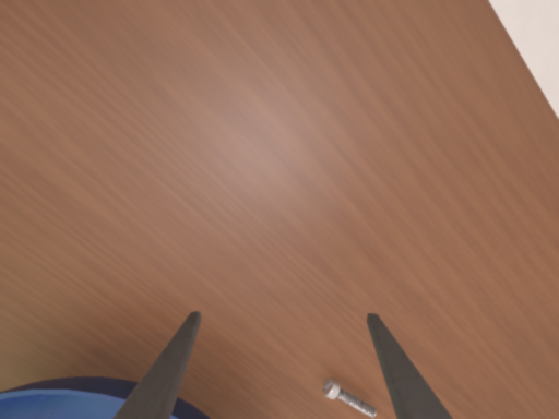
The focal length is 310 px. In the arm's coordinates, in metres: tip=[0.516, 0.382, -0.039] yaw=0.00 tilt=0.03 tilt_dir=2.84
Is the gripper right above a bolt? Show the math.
Bolt: pixel (334, 391)
Where the gripper would land: (284, 294)
Offset right in the image: about 0.026 m
Offset up in the image: about -0.054 m
Image right, in the arm's axes = (cos(yaw), sin(yaw)) = (cos(0.00), sin(0.00)) = (1.000, 0.000)
Image up, in the arm's axes = (-sin(yaw), cos(yaw)) = (0.000, 1.000)
Move = offset right * image right + offset up * image up = 0.026 * (1.000, 0.000) + (-0.054) * (0.000, 1.000) = (0.026, -0.054) m
New position = tip + move = (0.516, 0.382) + (0.026, -0.054) = (0.542, 0.328) m
Distance to move = sqrt(0.026^2 + (-0.054)^2) = 0.060 m
Lined up (within 0.02 m)? 0.060 >= 0.02, so no
